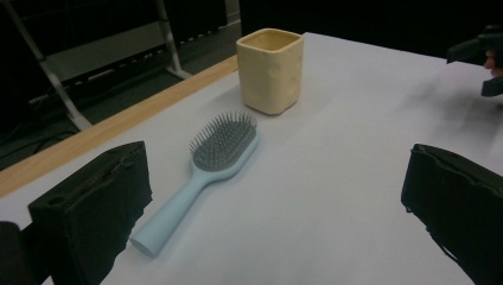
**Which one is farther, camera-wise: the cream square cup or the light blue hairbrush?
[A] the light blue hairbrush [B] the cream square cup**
B

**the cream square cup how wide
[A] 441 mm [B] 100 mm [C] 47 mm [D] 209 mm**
B

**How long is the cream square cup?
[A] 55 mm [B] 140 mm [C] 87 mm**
B

